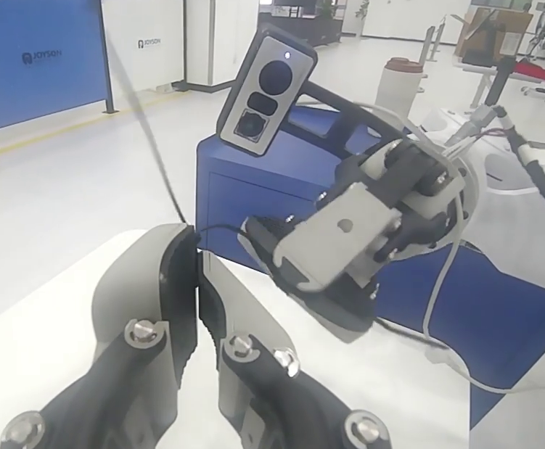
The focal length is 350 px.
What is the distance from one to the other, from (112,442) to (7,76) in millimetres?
3428

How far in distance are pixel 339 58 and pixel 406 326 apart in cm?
568.2

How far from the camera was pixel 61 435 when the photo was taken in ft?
0.182

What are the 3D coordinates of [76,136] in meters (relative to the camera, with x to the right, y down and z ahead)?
(-1.753, -0.821, 2.943)

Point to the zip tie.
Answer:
[160, 156]

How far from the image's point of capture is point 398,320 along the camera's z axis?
57.8 centimetres

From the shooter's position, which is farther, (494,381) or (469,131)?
(494,381)

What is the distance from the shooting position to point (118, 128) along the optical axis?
10.512 feet

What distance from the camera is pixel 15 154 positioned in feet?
8.182

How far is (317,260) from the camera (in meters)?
0.122

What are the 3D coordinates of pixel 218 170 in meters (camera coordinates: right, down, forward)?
(-0.098, -0.098, 0.643)

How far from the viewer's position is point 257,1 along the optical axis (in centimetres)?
447.0

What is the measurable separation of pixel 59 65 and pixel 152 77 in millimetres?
1210

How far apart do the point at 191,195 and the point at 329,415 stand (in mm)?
2194

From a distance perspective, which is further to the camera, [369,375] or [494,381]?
[494,381]

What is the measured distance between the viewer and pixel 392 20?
6.070 meters

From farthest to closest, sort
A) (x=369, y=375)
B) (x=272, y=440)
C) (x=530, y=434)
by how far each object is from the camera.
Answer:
(x=530, y=434) → (x=369, y=375) → (x=272, y=440)

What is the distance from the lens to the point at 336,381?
17.09 inches
